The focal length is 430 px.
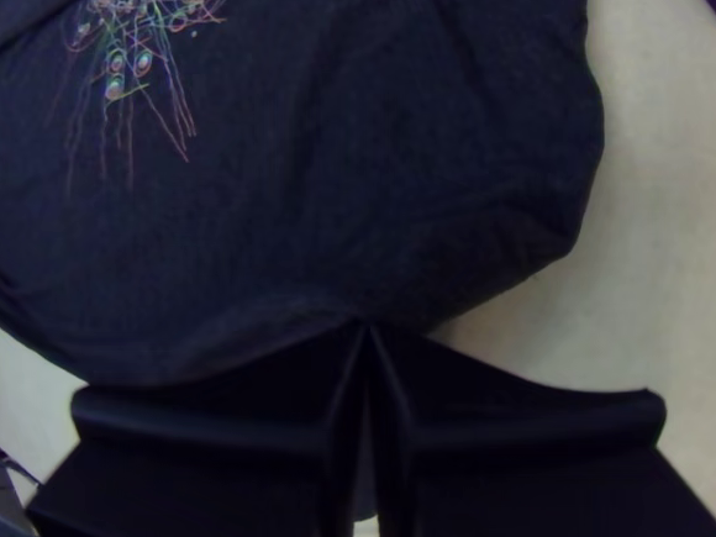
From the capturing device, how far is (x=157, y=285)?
237 mm

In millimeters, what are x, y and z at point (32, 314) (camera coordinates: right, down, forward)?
(-279, 49, 285)

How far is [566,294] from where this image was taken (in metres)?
0.176

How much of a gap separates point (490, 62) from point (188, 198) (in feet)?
0.570

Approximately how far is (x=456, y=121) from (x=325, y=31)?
3.19 inches

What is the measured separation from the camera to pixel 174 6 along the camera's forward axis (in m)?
0.209

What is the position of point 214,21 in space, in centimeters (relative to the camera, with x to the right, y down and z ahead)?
(-8.5, -13.9, 20.3)

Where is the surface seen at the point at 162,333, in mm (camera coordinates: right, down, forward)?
(-120, 43, 241)

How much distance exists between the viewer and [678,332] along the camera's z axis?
162 millimetres

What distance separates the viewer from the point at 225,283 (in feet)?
0.730

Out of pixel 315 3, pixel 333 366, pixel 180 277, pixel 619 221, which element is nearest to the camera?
pixel 333 366

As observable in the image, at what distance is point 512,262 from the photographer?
176 mm

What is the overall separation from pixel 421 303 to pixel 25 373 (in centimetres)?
38.7

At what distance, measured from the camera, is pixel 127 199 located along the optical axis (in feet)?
0.776

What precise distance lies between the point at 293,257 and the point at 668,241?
0.600 ft

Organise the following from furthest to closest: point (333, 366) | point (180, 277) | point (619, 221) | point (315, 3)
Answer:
1. point (180, 277)
2. point (315, 3)
3. point (619, 221)
4. point (333, 366)

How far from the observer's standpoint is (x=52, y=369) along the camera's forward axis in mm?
292

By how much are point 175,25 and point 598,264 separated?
26.8 centimetres

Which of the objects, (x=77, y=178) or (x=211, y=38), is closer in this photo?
(x=211, y=38)

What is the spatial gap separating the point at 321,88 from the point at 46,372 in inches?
13.28

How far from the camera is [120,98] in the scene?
0.752ft

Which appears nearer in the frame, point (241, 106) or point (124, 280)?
point (241, 106)
